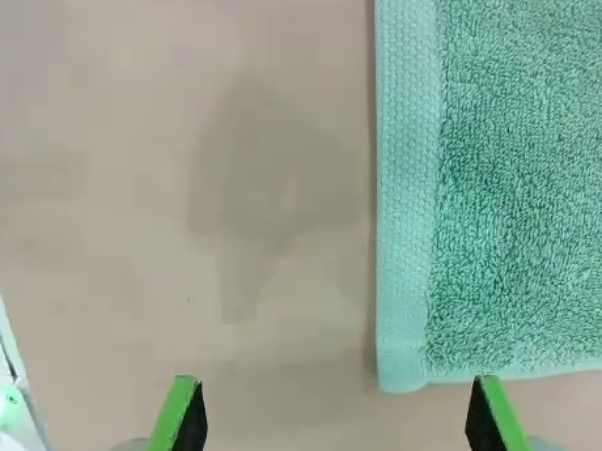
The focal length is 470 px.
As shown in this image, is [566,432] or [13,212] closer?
[13,212]

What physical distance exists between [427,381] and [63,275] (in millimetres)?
143

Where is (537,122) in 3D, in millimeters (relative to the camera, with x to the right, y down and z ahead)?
(75, -34, 137)

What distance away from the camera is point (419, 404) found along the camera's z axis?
0.561 ft

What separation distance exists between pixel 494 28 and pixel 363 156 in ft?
0.191

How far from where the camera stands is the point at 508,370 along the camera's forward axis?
164 mm

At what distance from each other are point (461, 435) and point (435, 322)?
2.35 inches

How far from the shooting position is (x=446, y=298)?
0.156 m

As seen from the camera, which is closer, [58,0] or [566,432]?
[58,0]

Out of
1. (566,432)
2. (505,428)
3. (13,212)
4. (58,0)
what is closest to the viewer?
(505,428)

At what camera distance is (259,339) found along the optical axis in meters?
0.165

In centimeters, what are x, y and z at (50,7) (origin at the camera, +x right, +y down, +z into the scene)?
(-8.4, -7.4, 13.2)

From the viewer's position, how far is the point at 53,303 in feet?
0.543

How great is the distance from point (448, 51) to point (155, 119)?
0.092 meters

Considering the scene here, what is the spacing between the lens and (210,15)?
13.2 centimetres

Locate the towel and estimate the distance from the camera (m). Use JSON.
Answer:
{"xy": [555, 162], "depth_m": 0.140}

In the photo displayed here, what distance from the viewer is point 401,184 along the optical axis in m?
0.145

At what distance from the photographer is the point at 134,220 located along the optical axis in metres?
0.153
